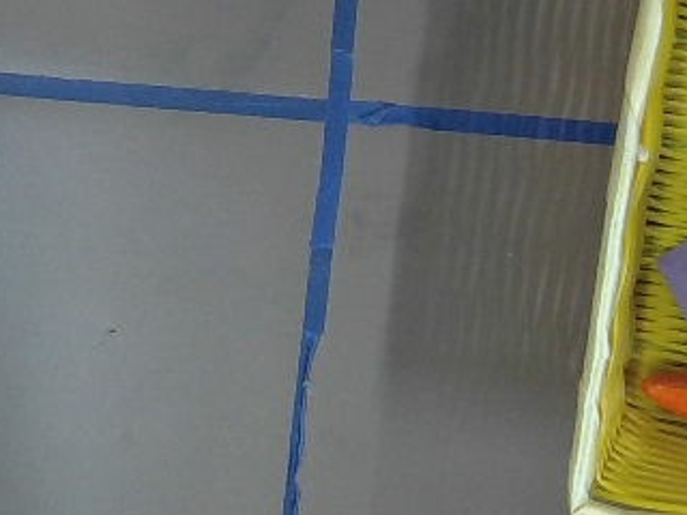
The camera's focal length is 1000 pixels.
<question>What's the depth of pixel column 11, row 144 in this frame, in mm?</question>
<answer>431 millimetres</answer>
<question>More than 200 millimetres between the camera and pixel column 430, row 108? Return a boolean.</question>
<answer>true</answer>
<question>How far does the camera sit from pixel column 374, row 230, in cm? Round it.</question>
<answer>45 centimetres</answer>
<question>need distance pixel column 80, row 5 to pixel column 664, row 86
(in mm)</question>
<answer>251 millimetres</answer>
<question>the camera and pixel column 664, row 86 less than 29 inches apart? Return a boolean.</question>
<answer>true</answer>
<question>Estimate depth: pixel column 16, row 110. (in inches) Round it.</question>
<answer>17 inches</answer>
